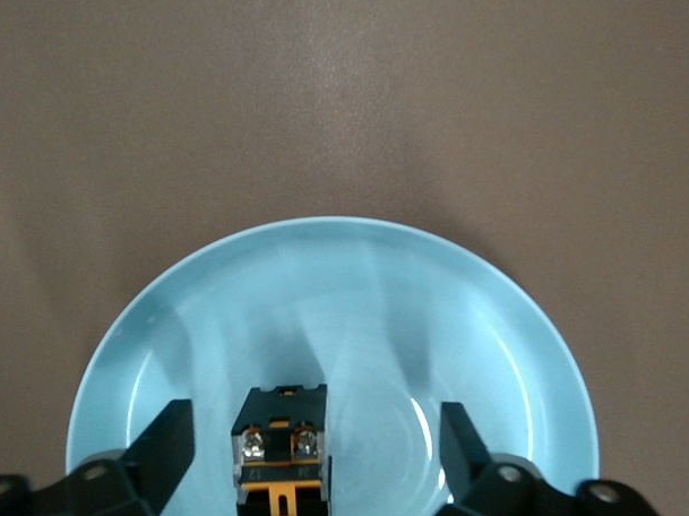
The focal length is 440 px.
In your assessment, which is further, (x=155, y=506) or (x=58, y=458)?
(x=58, y=458)

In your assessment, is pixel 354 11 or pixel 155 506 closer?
pixel 155 506

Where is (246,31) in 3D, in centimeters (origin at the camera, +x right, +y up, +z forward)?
(-3.4, 7.9, 15.2)

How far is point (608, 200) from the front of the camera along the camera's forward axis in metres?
0.162

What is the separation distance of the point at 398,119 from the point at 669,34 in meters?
0.100

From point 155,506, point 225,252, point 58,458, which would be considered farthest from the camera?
point 58,458

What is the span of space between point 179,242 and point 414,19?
0.116 m

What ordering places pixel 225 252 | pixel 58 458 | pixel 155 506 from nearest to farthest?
pixel 155 506 < pixel 225 252 < pixel 58 458

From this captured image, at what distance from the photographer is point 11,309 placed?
163 mm

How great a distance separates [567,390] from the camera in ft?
0.508

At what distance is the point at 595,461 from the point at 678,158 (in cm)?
11.4

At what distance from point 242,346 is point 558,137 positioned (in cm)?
13.8

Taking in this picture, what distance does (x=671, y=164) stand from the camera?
161mm

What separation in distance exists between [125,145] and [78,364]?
0.085 metres

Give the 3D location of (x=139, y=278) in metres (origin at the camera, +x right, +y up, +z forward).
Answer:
(-0.076, -0.008, 0.163)

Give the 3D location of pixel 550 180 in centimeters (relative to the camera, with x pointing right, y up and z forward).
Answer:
(7.6, 2.8, 16.1)

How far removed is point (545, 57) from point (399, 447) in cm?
15.3

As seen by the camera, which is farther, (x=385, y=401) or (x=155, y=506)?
(x=385, y=401)

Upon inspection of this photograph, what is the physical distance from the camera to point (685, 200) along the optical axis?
0.534 ft

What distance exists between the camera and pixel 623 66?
156mm

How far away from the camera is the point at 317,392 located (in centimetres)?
16.0

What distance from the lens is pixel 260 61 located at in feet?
0.504

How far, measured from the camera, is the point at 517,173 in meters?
0.160
